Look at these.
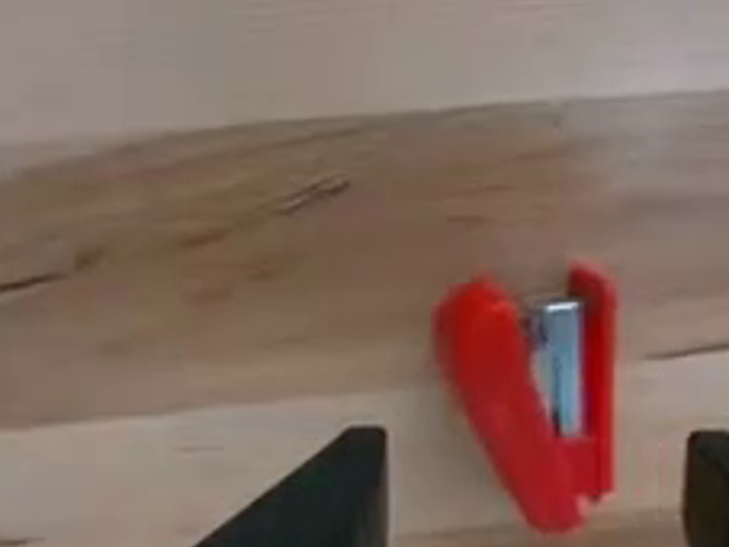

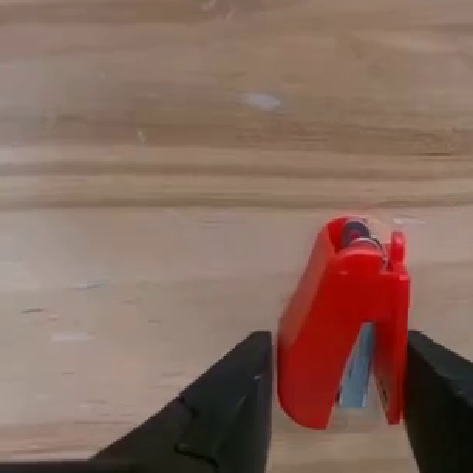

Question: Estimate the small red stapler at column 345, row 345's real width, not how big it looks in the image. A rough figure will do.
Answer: Approximately 0.03m.

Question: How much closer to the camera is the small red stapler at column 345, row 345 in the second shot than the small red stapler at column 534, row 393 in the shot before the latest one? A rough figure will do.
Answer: 0.06m.

